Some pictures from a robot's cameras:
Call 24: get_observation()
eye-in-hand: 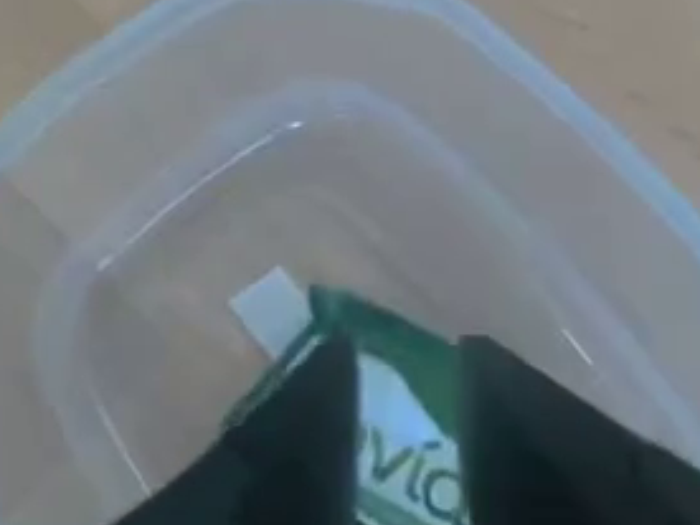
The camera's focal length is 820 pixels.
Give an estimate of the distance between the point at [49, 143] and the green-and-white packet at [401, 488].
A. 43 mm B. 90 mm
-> B.
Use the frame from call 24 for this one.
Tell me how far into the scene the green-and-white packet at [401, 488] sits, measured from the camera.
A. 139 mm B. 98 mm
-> A.
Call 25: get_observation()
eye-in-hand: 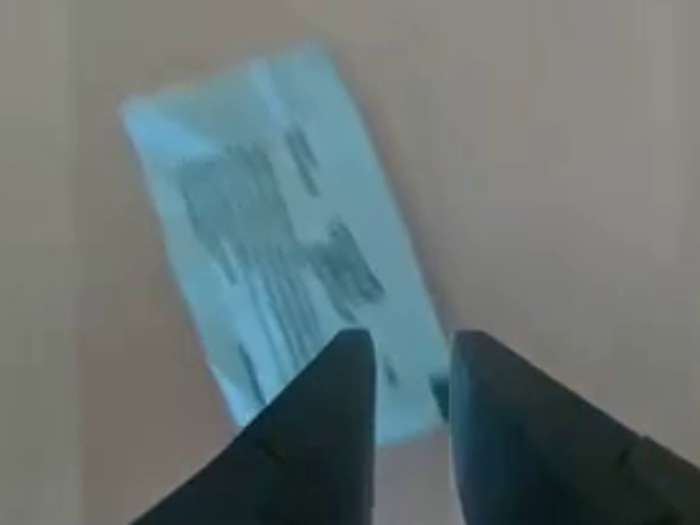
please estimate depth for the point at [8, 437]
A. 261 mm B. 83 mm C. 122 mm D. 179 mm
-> C.
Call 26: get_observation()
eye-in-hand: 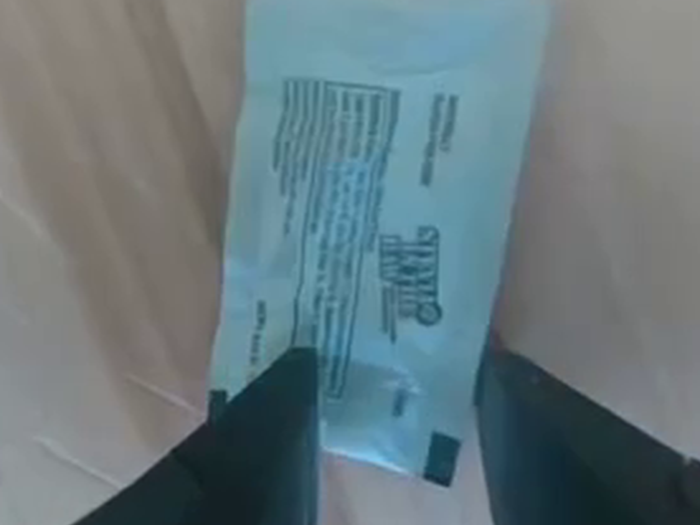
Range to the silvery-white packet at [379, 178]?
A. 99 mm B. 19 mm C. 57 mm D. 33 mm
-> A.
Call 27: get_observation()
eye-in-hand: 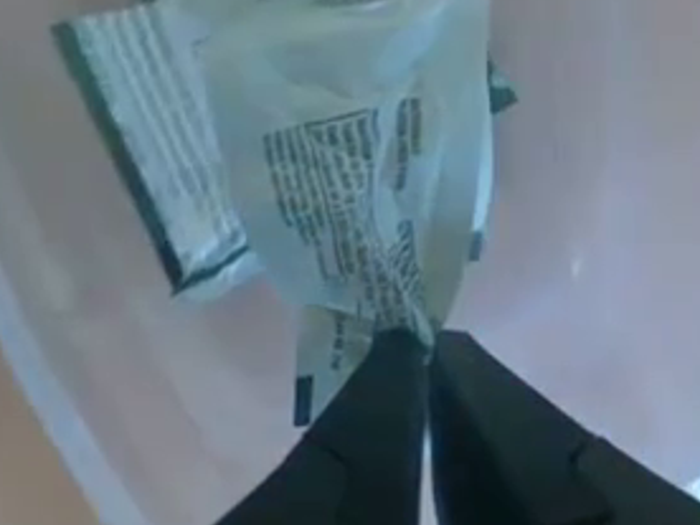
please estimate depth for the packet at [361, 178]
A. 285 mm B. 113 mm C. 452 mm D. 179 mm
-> B.
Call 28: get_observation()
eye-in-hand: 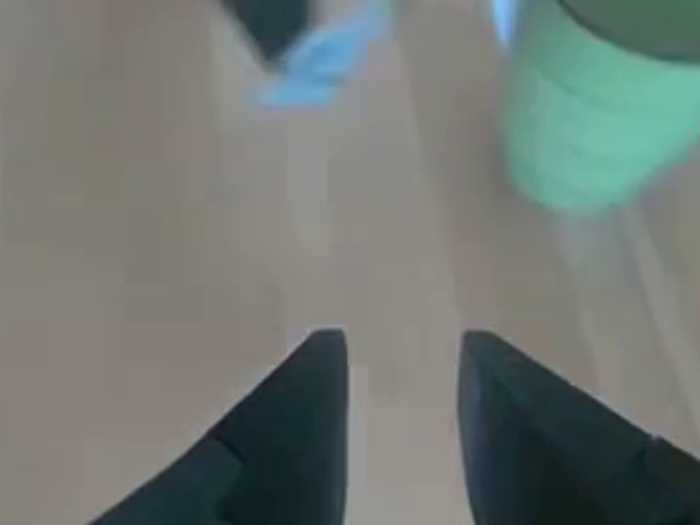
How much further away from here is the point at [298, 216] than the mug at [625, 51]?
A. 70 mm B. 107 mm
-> A.
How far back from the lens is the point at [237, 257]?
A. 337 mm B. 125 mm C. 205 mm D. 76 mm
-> A.
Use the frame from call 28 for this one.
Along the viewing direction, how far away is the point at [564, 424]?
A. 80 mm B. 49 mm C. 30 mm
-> A.
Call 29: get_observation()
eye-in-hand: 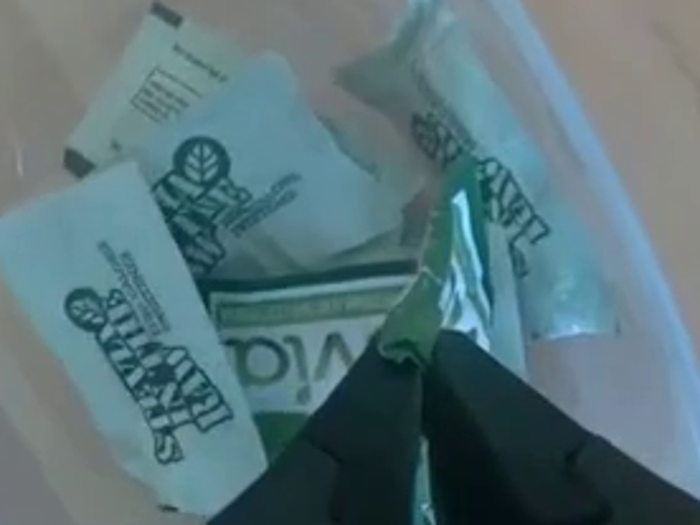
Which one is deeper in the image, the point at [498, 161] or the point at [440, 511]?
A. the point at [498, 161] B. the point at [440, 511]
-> A.
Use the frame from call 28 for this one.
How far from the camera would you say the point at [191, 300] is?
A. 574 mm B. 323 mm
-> B.
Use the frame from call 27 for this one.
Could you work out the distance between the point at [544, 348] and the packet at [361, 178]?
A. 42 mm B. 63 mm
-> B.
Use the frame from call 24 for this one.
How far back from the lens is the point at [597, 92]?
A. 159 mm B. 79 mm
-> A.
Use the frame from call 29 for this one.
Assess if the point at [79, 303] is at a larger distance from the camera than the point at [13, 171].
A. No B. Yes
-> A.
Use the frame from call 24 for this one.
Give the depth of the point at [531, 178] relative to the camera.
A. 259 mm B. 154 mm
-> B.
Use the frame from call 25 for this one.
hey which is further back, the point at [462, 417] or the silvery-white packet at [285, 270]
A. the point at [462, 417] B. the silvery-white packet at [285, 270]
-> B.
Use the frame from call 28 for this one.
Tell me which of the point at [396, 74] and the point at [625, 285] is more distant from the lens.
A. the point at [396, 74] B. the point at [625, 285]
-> A.
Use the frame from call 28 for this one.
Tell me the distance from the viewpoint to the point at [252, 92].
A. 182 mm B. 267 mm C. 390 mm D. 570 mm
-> C.
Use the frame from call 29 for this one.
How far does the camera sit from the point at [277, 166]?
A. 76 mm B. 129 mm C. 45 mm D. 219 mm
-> B.
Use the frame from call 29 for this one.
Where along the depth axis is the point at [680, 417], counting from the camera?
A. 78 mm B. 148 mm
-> B.
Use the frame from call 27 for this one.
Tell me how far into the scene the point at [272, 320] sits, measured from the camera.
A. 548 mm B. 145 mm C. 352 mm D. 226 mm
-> B.
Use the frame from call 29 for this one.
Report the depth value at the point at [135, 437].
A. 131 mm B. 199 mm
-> A.
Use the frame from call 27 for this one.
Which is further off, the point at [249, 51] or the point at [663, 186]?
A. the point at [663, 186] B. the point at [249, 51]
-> A.
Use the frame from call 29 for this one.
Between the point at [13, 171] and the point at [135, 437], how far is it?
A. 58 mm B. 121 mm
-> A.
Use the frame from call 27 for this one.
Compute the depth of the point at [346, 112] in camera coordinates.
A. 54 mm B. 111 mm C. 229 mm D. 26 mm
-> B.
